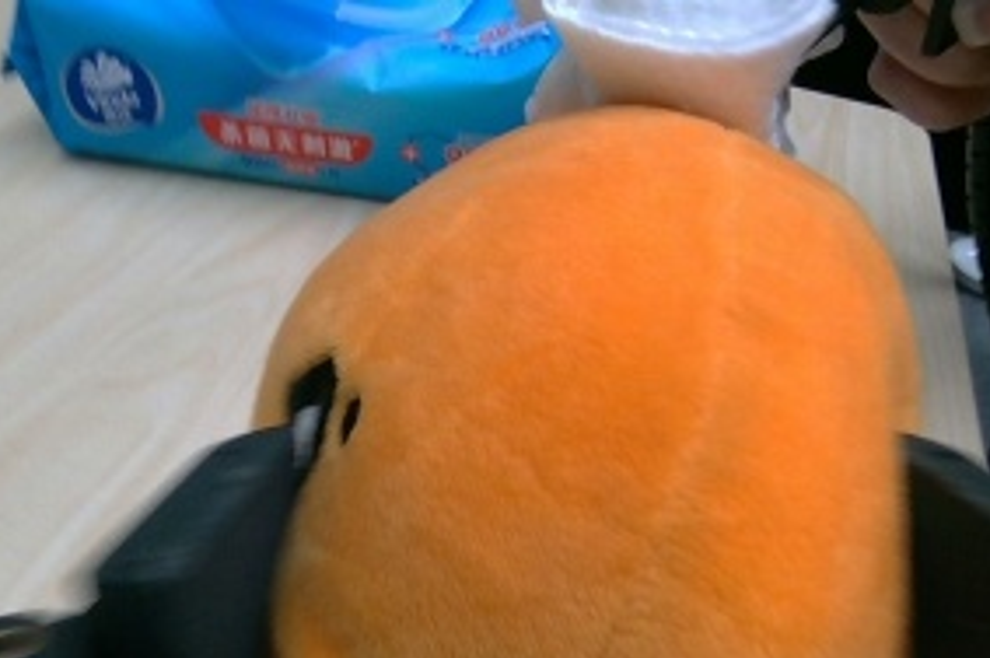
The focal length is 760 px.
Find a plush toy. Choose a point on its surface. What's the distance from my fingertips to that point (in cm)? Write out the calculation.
Where the fingertips would meet: at (576, 464), depth ≈ 11.2 cm
Plush toy: at (589, 491), depth ≈ 7.0 cm
Forward = object depth − fingertip depth = 7.0 − 11.2 = -4.2 cm
Right of the fingertips ≈ -0.3 cm
Down from the fingertips ≈ 0.0 cm
Total distance = √(forward² + right² + down²) = √((-4.2)² + (-0.3)² + 0.0²) = 4.2 cm
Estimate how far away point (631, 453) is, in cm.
7.1
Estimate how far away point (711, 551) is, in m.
0.068
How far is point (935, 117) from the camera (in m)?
0.206
